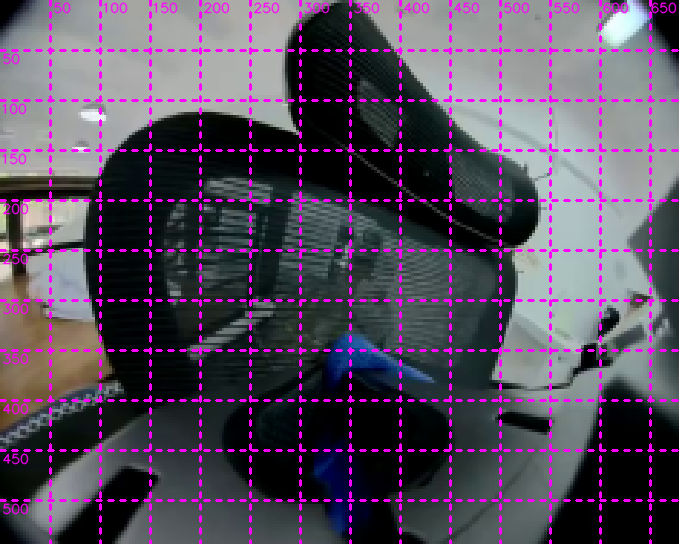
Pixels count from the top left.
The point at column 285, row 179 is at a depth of 10.0cm.
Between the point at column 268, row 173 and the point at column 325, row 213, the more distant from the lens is the point at column 325, row 213.
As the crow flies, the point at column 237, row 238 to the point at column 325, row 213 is 5.7cm.
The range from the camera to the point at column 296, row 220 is 10.7cm.
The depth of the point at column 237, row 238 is 9.0cm.
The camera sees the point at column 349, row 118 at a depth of 9.6cm.
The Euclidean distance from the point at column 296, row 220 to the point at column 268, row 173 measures 3.3cm.
